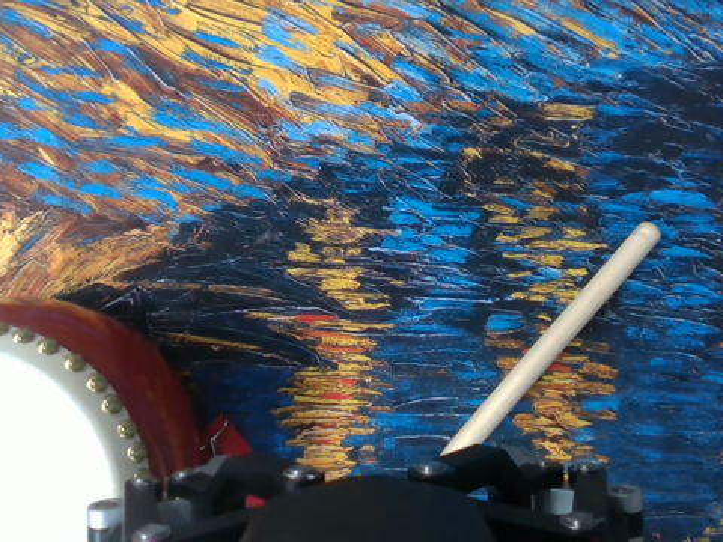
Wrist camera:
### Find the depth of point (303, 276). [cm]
42.1 cm.

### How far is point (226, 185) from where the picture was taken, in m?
0.421 m.

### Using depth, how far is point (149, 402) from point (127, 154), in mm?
160 mm.

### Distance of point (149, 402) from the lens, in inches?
13.7 in.

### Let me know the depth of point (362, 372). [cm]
42.1 cm.

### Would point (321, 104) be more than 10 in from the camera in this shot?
Yep.

